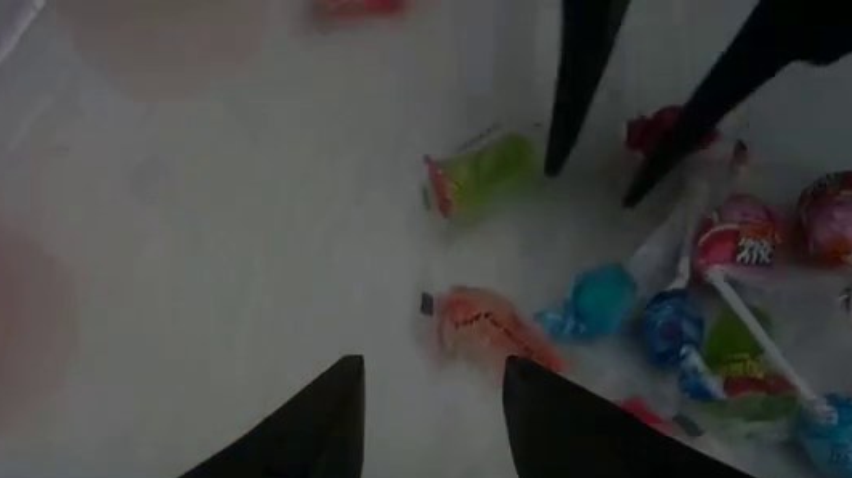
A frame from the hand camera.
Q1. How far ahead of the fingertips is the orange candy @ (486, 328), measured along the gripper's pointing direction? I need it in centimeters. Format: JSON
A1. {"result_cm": 7.3}

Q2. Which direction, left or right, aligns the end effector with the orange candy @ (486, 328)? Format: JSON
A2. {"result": "right"}

